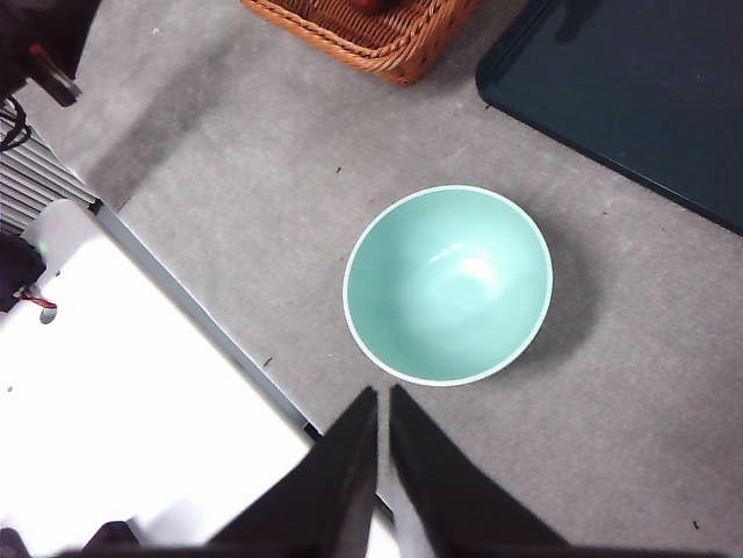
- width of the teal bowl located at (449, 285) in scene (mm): 127
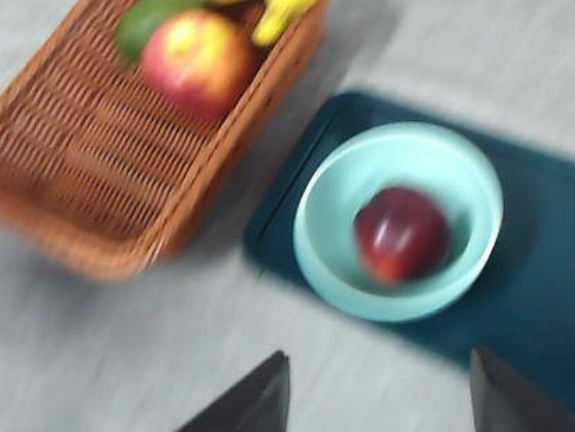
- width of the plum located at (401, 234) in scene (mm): 55
